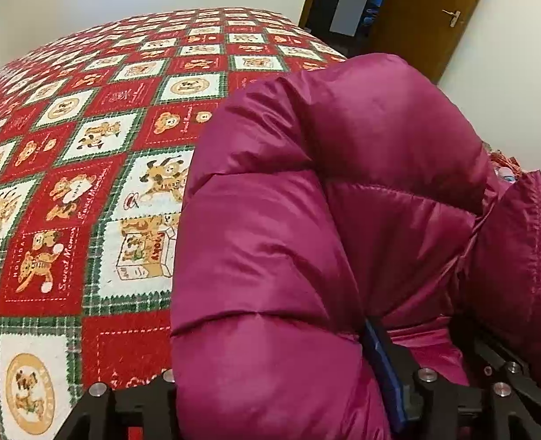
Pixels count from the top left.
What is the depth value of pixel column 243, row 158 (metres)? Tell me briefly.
Seen from the camera, pixel column 243, row 158 lies at a depth of 0.103m.
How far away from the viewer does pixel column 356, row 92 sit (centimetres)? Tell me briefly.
Seen from the camera, pixel column 356, row 92 lies at a depth of 11.3cm.
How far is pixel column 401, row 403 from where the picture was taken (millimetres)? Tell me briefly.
Looking through the camera, pixel column 401, row 403 is about 54mm away.
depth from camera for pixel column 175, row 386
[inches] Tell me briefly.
Pixel column 175, row 386 sits 2.5in from the camera.
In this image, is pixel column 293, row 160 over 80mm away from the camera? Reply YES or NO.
YES.
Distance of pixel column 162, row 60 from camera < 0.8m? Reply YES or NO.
YES.
